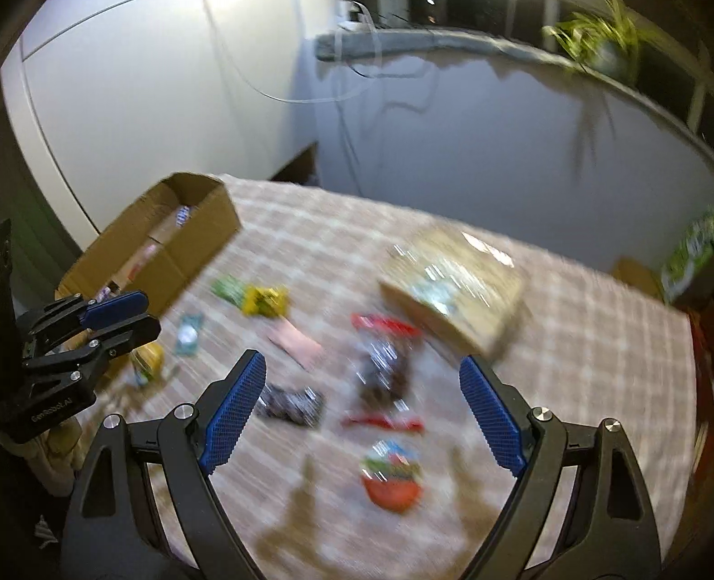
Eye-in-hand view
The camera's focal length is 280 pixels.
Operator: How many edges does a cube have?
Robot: 12 edges
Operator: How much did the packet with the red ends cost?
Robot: The photo doesn't show what the packet cost, so I can't tell.
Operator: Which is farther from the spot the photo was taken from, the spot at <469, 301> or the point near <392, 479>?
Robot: Given the spot at <469, 301> and the point near <392, 479>, the farther one from the lens is the spot at <469, 301>.
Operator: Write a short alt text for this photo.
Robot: Black robot grippers with blue pads reach over a checked tablecloth scattered with small wrapped items.
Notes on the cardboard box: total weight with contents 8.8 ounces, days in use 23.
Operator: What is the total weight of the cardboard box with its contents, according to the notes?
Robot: 8.8 ounces
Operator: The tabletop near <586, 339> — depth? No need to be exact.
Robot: The camera sees the tabletop near <586, 339> at a depth of 0.19 metres.
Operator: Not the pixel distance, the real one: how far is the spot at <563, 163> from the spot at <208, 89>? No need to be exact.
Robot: A string stretched from the spot at <563, 163> to the spot at <208, 89> would measure 0.77 metres.
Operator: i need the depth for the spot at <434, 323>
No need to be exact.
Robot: The estimated depth of the spot at <434, 323> from the camera is 0.20 metres.
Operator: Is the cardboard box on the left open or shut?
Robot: Open
